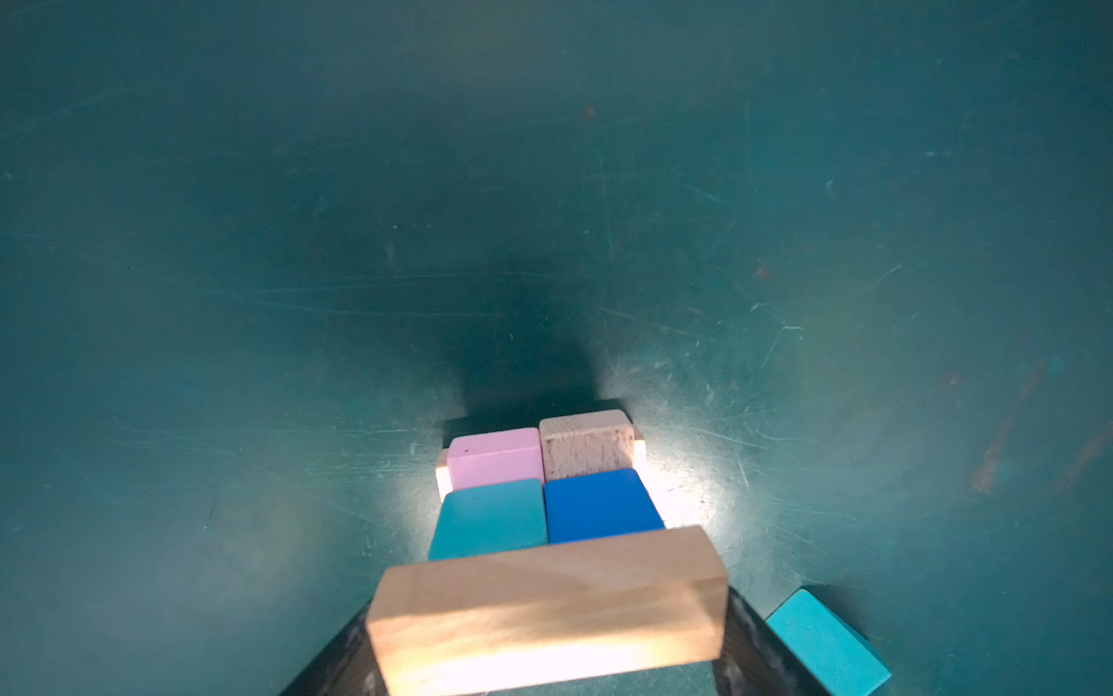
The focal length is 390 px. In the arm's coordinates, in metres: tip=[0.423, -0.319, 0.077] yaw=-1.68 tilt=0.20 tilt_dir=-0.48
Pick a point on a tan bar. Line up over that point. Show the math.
Tan bar: pixel (548, 608)
Spot straight below the gripper: (547, 606)
Gap right in the picture ~ 0.000 m
Gap up in the picture ~ 0.013 m
Picture right, in the arm's axes = (cos(yaw), sin(yaw)) = (cos(-1.68), sin(-1.68)) = (-0.109, -0.994)
Picture up, in the arm's axes = (-sin(yaw), cos(yaw)) = (0.994, -0.109)
Move = gap right * picture right + gap up * picture up = 0.000 * (-0.109, -0.994) + 0.013 * (0.994, -0.109) = (0.013, -0.001) m
New position = tip + move = (0.423, -0.319) + (0.013, -0.001) = (0.436, -0.320) m
Distance to move = sqrt(0.013**2 + (-0.001)**2) = 0.013 m
Lined up to begin with (within 0.02 m)? 0.013 < 0.02, so yes
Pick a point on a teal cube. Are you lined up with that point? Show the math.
Teal cube: pixel (487, 518)
Spot straight below the gripper: (547, 606)
Gap right in the picture ~ -0.015 m
Gap up in the picture ~ 0.010 m
Picture right, in the arm's axes = (cos(yaw), sin(yaw)) = (cos(-1.68), sin(-1.68)) = (-0.109, -0.994)
Picture up, in the arm's axes = (-sin(yaw), cos(yaw)) = (0.994, -0.109)
Move = gap right * picture right + gap up * picture up = -0.015 * (-0.109, -0.994) + 0.010 * (0.994, -0.109) = (0.012, 0.014) m
New position = tip + move = (0.423, -0.319) + (0.012, 0.014) = (0.435, -0.305) m
Distance to move = sqrt(0.012**2 + 0.014**2) = 0.018 m
Lined up (within 0.02 m)? 0.018 < 0.02, so yes
